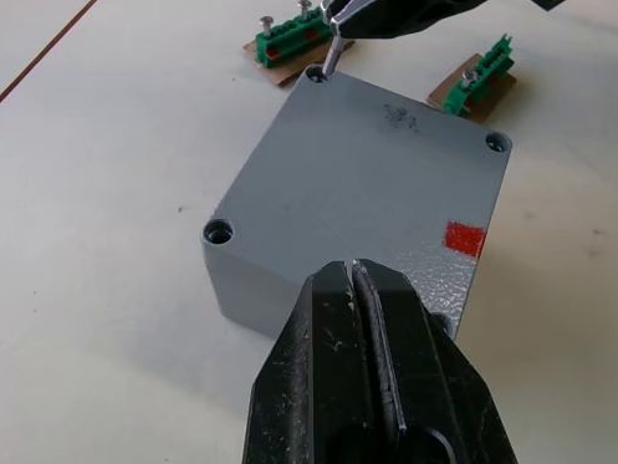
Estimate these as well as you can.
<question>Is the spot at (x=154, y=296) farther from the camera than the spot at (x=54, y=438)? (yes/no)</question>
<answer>Yes.</answer>
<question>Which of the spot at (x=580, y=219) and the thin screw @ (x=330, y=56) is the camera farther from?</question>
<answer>Of the spot at (x=580, y=219) and the thin screw @ (x=330, y=56), the more distant from the viewpoint is the spot at (x=580, y=219).</answer>
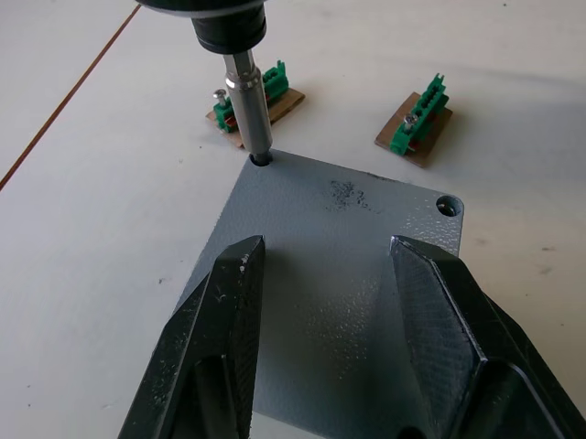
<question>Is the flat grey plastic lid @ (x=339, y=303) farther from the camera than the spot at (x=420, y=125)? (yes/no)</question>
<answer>No.</answer>
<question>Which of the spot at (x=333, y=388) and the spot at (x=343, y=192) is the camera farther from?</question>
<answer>Of the spot at (x=333, y=388) and the spot at (x=343, y=192), the more distant from the viewpoint is the spot at (x=343, y=192).</answer>
